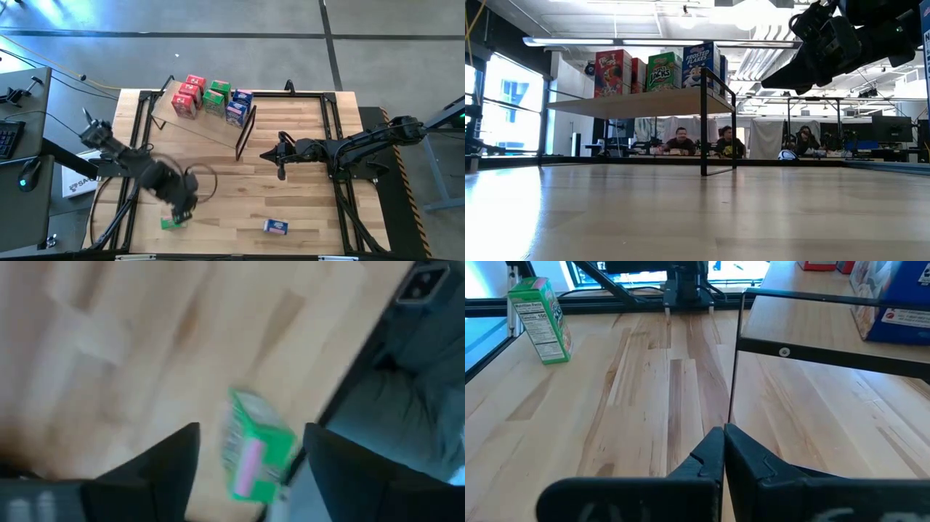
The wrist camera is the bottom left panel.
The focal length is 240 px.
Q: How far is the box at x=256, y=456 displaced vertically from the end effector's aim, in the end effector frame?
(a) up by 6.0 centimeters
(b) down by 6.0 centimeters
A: (b) down by 6.0 centimeters
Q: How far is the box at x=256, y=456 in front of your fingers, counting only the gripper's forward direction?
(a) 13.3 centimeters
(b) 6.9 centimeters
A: (b) 6.9 centimeters
